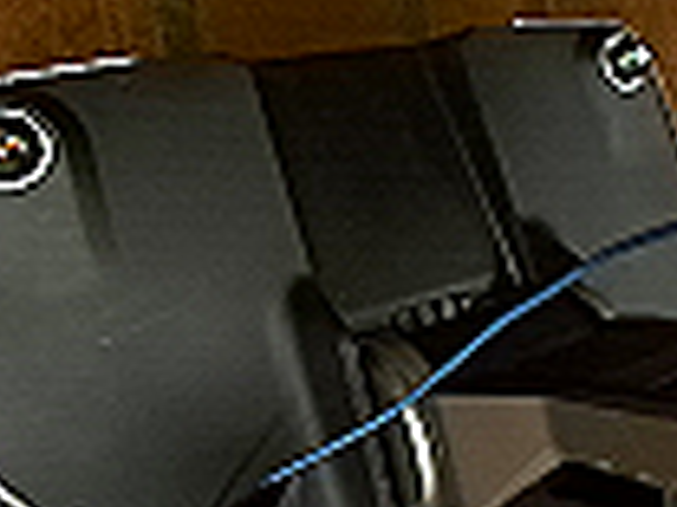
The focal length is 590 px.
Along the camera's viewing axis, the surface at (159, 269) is 0.413 m out.
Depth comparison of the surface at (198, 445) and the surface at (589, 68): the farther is the surface at (589, 68).
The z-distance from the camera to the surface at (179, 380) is 0.400 m.
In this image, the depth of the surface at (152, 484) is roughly 0.386 m.
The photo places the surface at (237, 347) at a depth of 0.410 m.
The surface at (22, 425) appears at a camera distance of 0.378 m.
